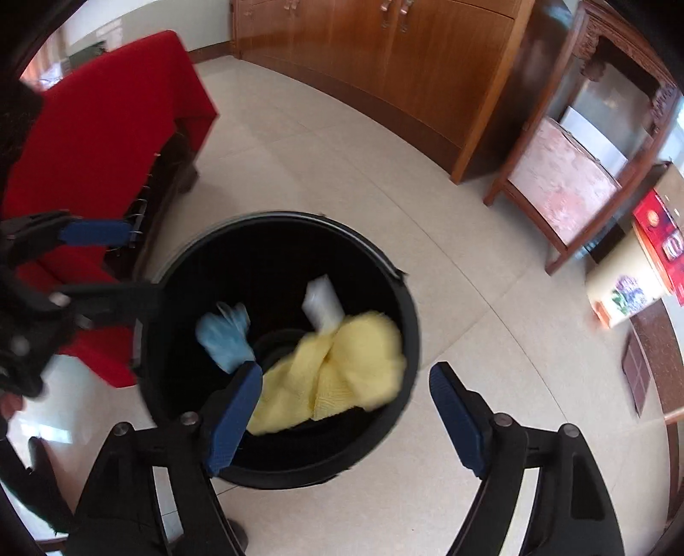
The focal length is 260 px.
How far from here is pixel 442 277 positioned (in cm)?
53.5

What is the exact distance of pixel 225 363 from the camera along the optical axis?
26.5 cm

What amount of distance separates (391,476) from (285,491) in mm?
171

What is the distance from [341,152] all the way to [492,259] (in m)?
0.532

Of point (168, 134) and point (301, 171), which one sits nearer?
point (168, 134)

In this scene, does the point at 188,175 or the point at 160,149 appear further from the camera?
the point at 188,175

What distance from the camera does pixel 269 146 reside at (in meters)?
0.708

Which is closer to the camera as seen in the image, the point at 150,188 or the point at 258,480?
the point at 258,480

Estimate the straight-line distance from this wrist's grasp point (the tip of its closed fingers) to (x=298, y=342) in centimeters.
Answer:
31.2

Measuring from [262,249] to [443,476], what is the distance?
1.477ft

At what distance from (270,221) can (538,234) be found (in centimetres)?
81.6

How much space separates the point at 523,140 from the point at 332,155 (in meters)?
0.545

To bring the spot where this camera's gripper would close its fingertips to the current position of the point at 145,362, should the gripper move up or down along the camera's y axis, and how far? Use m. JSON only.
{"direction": "down", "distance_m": 0.021}

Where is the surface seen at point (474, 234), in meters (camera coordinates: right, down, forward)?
(0.338, -0.157, 0.611)

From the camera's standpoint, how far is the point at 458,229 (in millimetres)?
612

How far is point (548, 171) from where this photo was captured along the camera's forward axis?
463mm

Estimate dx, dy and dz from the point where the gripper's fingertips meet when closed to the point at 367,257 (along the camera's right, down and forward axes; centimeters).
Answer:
(2.0, -7.0, 10.7)

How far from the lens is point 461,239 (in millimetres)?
595

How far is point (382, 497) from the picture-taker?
0.327 metres

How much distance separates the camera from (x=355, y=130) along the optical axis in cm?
79.6

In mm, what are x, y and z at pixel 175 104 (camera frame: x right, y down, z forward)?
(-384, -431, 382)

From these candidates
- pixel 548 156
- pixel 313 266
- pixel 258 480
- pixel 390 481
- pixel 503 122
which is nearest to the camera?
pixel 258 480

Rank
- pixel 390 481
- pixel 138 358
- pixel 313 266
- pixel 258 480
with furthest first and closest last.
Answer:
1. pixel 390 481
2. pixel 313 266
3. pixel 138 358
4. pixel 258 480

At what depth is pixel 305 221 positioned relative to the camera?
0.804ft

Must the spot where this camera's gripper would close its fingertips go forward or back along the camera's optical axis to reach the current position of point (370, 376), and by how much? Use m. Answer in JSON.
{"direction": "forward", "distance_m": 0.051}

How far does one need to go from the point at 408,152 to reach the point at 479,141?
25.7 cm

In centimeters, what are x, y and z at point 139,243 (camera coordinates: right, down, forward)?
(-39.9, -9.9, 38.8)
